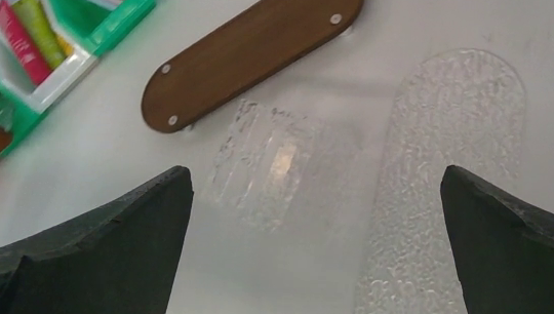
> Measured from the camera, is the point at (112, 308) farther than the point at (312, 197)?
No.
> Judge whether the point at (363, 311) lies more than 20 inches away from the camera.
No.
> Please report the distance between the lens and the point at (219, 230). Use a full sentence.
The camera's distance to the point at (219, 230) comes out to 19.0 inches.
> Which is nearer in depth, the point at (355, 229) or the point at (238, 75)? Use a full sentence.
Comparing how far the point at (355, 229) and the point at (238, 75) are from the camera, the nearer is the point at (355, 229).
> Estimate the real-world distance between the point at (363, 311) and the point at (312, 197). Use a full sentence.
A string stretched from the point at (363, 311) to the point at (312, 197) would measure 4.5 inches.
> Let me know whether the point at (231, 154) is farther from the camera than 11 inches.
Yes.
